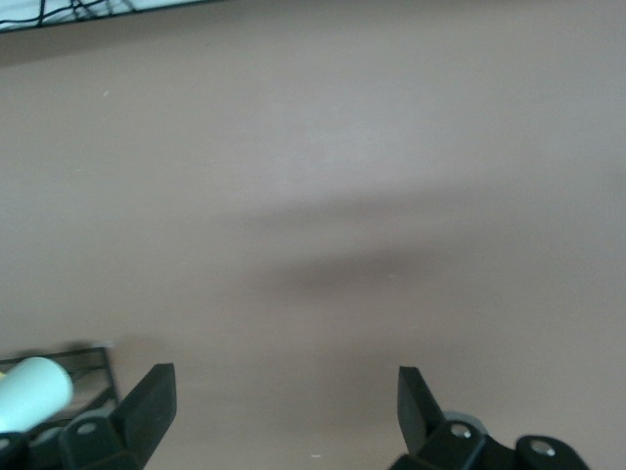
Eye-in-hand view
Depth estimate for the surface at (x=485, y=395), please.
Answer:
537 mm
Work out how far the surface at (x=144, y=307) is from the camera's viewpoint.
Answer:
544 mm
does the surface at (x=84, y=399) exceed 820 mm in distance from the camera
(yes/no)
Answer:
no
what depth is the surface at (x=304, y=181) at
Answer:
502 mm
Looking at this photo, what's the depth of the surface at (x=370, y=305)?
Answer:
525 mm
